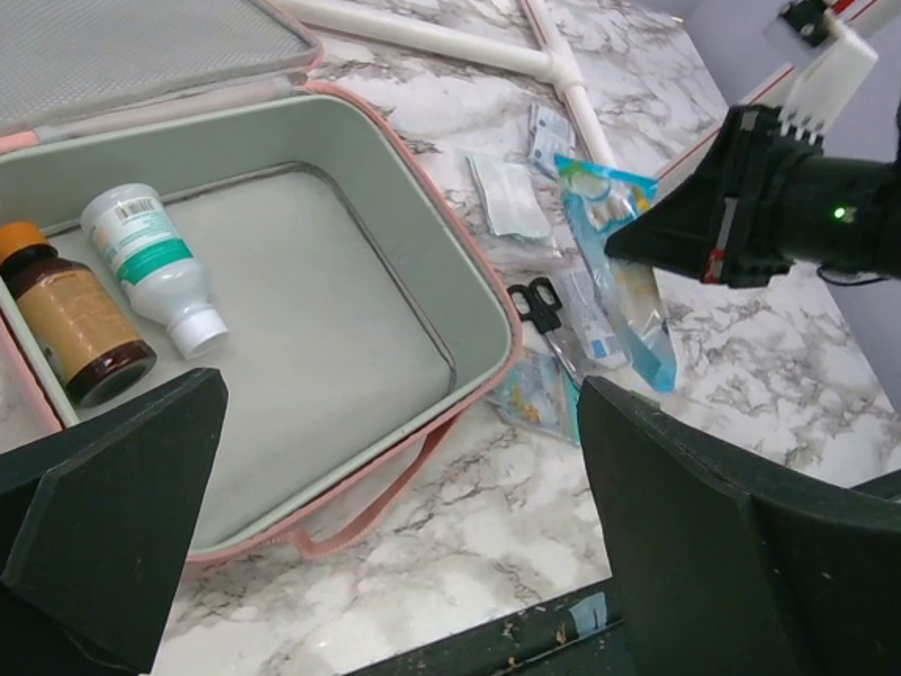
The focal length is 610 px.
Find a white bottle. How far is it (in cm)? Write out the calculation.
Pixel: (129, 226)
Edge pixels: (106, 190), (208, 350)
Apparent size = sqrt((208 - 106)**2 + (350 - 190)**2) = 190 px
Physical size ~ 10.4 cm
Depth = focal length * physical size / apparent size = 610 * 10.4 / 190 = 33.4 cm
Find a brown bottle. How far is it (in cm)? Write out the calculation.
Pixel: (94, 348)
Edge pixels: (24, 223), (121, 391)
Apparent size = sqrt((121 - 24)**2 + (391 - 223)**2) = 194 px
Physical size ~ 10.2 cm
Depth = focal length * physical size / apparent size = 610 * 10.2 / 194 = 32.1 cm
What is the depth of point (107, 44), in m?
0.367
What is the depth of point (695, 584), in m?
0.084
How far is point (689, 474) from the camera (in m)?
0.087
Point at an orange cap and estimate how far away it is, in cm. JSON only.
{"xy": [14, 237], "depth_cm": 31.2}
